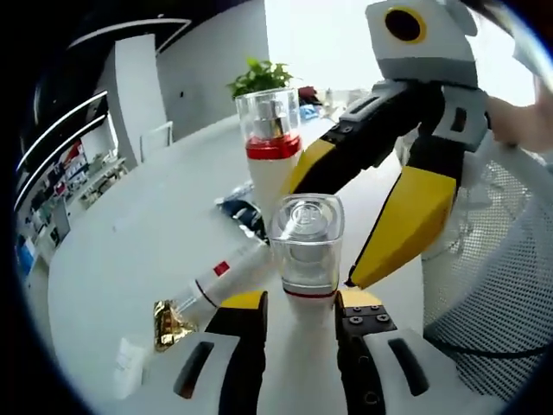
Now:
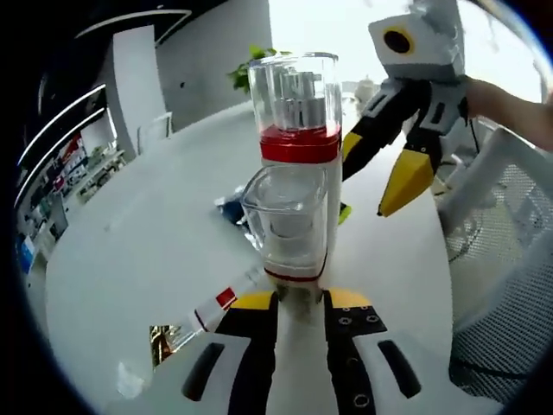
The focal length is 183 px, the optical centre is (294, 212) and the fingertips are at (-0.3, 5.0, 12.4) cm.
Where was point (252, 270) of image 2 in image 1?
[243, 248]
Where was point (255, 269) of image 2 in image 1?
[245, 248]
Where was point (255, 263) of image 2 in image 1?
[246, 245]
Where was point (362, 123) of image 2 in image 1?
[339, 128]
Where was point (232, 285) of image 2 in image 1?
[226, 259]
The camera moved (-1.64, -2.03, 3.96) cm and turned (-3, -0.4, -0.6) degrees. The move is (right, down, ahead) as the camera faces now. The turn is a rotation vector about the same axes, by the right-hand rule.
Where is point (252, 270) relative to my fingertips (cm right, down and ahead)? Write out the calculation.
Match in image 1: (243, 248)
Lens distortion: small
Corrected for the turn = (243, 248) rotated by (3, 0.4, 0.6) degrees = (244, 238)
Shift in y = 238 − 270 = -32 px
Pixels from centre = 238 − 212 = 26 px
Depth = (focal length × move down − pixels from centre × move ahead) ÷ shift = (183 × (-2.03) − 26 × 3.96) ÷ (-32) = (-371.49 − 102.96) ÷ (-32) = -474.45 ÷ (-32) = 14.8 cm
Right of the camera ≈ -3.5 cm
Down from the camera ≈ 4.9 cm
Offset = (right, down, depth) − fingertips = (-3.5, 4.9, 14.8) − (-0.3, 5.0, 12.4) = (-3.2, -0.1, 2.4) cm
Is that point where the fingertips would close? no
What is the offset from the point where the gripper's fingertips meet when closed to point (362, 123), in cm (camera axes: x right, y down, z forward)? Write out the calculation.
Match in image 1: (339, 128)
Lens distortion: too large to triangulate
Depth by eye ≈ 13.9 cm
Right of the camera ≈ 6.0 cm
Down from the camera ≈ -7.8 cm
Offset = (right, down, depth) − fingertips = (6.0, -7.8, 13.9) − (-0.3, 5.0, 12.4) = (6.3, -12.8, 1.5) cm
Is that point where the fingertips would close? no
